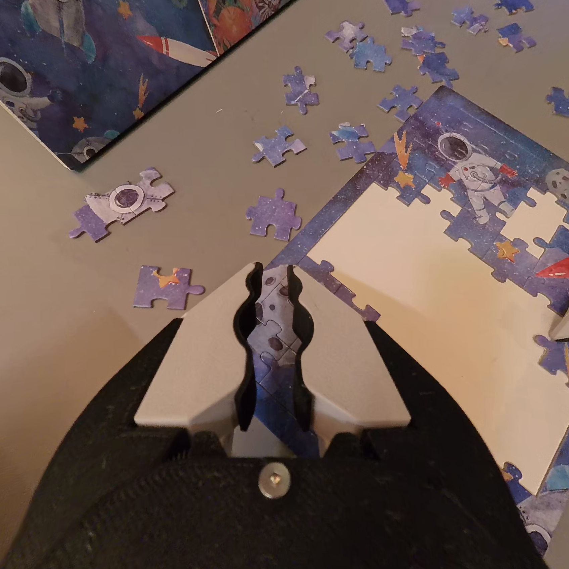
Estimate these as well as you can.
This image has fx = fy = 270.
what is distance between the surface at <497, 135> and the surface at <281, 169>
Straight line: 184 millimetres.
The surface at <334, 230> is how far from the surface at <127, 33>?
Around 185 millimetres.
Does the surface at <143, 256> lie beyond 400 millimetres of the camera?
no
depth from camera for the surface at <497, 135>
That's 233 millimetres.
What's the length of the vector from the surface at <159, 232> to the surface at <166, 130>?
Around 86 millimetres, point to point.
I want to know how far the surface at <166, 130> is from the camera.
Somewhere near 208 millimetres.
